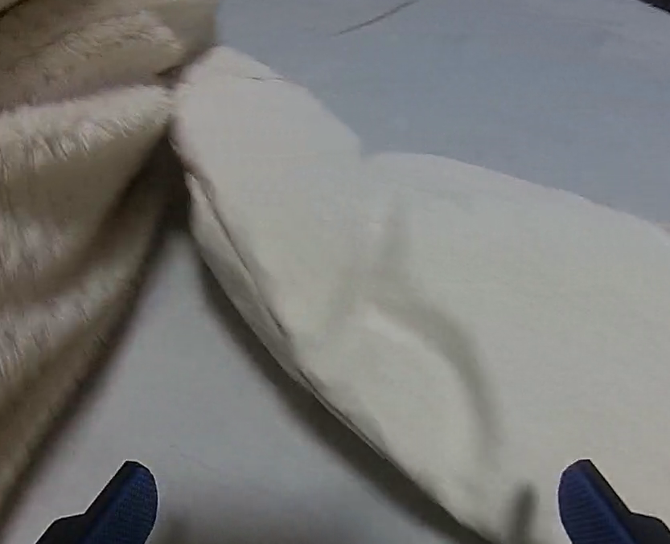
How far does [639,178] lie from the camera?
291 mm

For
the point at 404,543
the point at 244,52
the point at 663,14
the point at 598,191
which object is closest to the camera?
the point at 404,543

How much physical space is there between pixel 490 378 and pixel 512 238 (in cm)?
7.7

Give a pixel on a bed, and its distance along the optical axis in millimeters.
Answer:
[520,68], 377 millimeters

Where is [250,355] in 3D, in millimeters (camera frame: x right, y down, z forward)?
(-36, 35, 206)

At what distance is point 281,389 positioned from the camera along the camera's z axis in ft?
0.641

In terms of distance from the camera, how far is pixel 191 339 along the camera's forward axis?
0.698ft

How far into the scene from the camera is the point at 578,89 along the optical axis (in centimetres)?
36.3

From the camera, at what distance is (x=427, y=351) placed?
17.3cm

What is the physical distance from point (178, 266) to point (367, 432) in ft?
0.445

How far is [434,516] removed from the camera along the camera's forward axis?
15.9 cm

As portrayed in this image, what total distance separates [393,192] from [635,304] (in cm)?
12.5

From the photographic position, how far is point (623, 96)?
1.187 ft

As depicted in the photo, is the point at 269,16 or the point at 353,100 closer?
the point at 353,100

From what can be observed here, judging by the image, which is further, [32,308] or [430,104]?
[430,104]

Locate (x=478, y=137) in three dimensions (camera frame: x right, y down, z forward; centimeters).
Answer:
(9.5, -9.2, 31.3)

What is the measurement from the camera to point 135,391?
19.7 centimetres

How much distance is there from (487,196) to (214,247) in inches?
5.22
